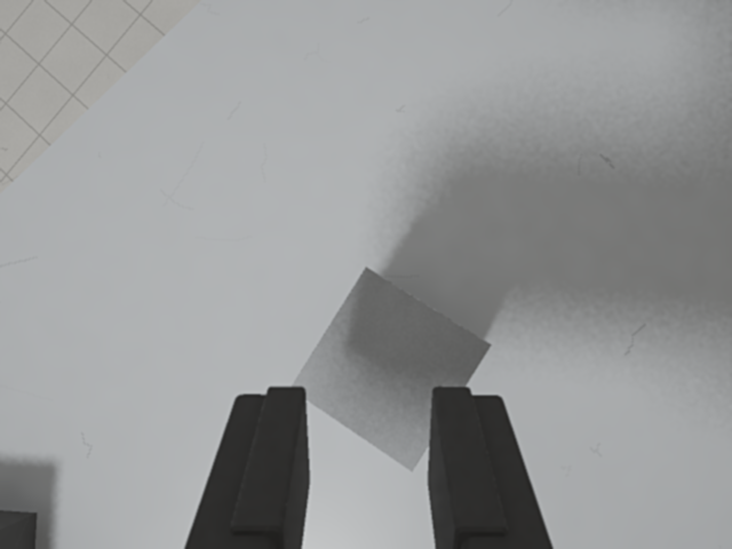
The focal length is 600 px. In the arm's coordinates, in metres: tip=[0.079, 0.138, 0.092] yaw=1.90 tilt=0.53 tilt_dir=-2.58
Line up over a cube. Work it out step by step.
Cube: pixel (388, 366)
Where the gripper would land: (389, 407)
Error right in the picture ≈ -0.001 m
Error up in the picture ≈ 0.011 m
Picture right, in the arm's axes = (cos(yaw), sin(yaw)) = (cos(1.90), sin(1.90)) = (-0.323, 0.946)
Picture up, in the arm's axes = (-sin(yaw), cos(yaw)) = (-0.946, -0.323)
Move = error right × picture right + error up × picture up = -0.001 × (-0.323, 0.946) + 0.011 × (-0.946, -0.323) = (-0.010, -0.004) m
Goal = tip + move = (0.079, 0.138) + (-0.010, -0.004) = (0.069, 0.134) m
Length of the move = √((-0.010)² + (-0.004)²) = 0.011 m
Already lined up (within 0.02 m)? 0.011 < 0.02, so yes
